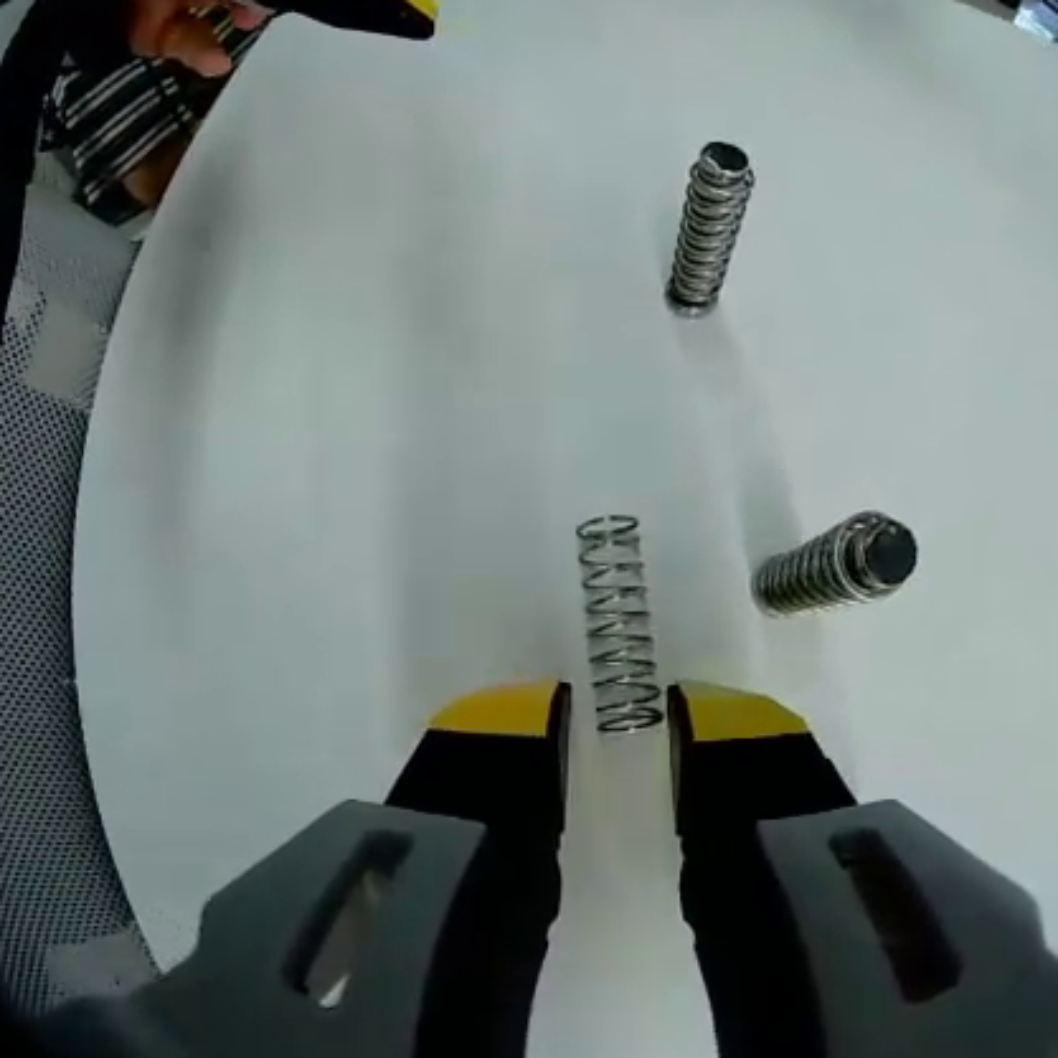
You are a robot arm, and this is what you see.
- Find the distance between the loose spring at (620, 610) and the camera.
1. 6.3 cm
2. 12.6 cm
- 2. 12.6 cm
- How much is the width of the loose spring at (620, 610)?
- 1.5 cm
